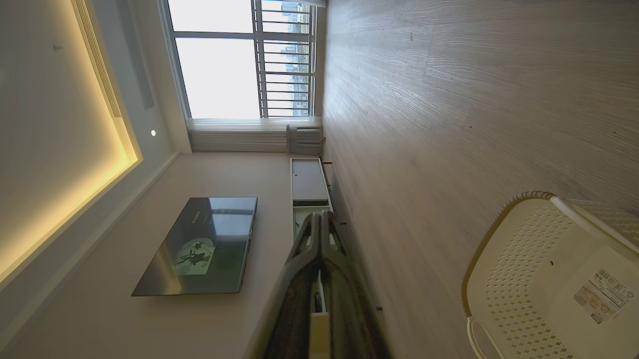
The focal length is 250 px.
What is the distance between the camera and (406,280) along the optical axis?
42.70 inches

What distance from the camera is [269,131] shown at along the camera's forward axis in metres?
3.816

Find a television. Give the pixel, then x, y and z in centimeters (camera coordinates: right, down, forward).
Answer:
(199, 244), at (-104.4, 59.0, 214.9)

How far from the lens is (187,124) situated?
13.234 ft

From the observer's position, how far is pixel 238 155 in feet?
12.837

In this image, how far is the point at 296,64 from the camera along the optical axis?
378.0 centimetres

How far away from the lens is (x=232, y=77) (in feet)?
13.010

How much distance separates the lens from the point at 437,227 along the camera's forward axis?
0.838m

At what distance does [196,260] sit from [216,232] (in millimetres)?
331

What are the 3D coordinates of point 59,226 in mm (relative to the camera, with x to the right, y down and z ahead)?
(-2305, 434, 2089)

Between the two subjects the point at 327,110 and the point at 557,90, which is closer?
the point at 557,90

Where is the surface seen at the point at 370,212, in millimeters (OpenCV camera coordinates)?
(334, 221, 1571)

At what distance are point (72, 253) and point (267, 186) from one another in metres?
1.967

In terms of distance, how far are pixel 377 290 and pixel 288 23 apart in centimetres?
364.9

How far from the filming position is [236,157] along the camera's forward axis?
3818 millimetres

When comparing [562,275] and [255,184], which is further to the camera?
[255,184]

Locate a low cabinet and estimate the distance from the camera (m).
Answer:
(307, 182), 2.314 m

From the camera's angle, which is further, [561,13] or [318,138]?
[318,138]

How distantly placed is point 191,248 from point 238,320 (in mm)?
806
